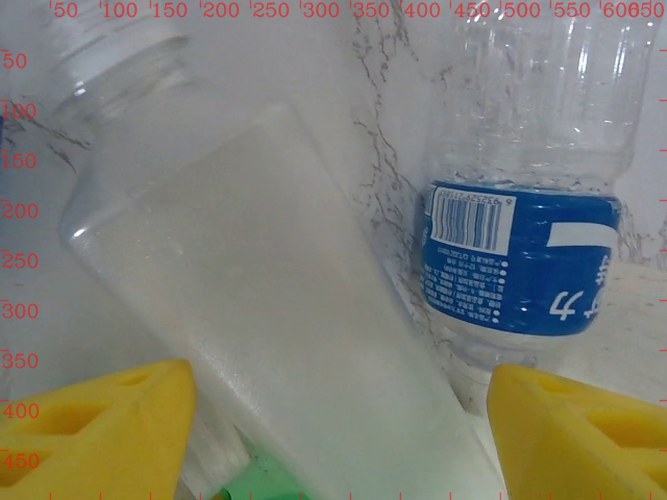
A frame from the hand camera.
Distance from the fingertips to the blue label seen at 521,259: 6.8 centimetres.
